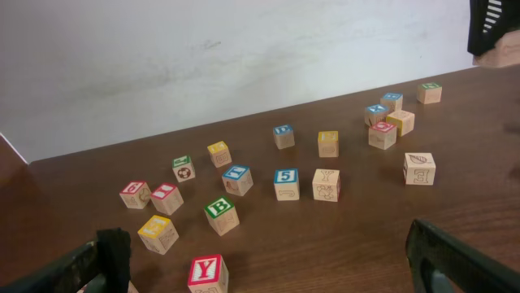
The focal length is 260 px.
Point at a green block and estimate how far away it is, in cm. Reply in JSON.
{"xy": [221, 206], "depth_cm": 32.4}
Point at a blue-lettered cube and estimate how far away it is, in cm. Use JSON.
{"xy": [286, 176], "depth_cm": 35.0}
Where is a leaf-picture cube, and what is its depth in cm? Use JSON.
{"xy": [134, 194], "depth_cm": 38.5}
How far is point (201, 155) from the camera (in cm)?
50.4
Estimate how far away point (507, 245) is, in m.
0.245
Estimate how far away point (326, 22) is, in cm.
53.9
